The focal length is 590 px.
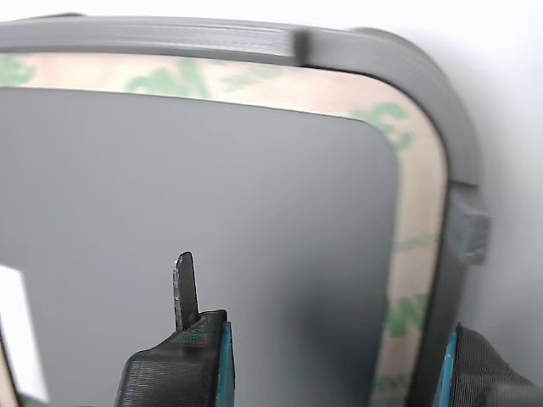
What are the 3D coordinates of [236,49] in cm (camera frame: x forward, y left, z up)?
(11.7, 0.9, 3.5)

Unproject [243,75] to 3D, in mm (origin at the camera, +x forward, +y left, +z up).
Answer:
(133, 9, 33)

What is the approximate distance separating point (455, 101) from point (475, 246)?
3.4 centimetres

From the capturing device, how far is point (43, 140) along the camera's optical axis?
0.157m

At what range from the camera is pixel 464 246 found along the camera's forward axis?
0.123 m

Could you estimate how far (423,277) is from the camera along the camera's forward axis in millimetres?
147

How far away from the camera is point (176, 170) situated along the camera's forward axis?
0.152 m

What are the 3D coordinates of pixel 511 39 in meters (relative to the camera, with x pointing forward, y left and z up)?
(0.167, -0.074, 0.058)

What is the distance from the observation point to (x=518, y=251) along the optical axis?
0.192 metres

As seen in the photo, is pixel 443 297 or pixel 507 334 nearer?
pixel 443 297

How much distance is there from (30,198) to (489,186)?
0.494 ft

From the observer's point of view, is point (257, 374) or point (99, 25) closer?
point (99, 25)

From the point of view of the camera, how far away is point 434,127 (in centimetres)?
13.3

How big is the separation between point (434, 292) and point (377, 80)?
5.7 cm

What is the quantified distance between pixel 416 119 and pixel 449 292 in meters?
0.047

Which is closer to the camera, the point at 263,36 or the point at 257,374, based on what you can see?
the point at 263,36

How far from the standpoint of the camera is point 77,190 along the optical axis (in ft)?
0.533

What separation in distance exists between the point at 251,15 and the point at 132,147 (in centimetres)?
6.5

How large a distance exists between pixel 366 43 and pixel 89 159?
83mm

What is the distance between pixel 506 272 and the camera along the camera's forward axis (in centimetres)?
19.6

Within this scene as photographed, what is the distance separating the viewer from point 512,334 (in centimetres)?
20.4
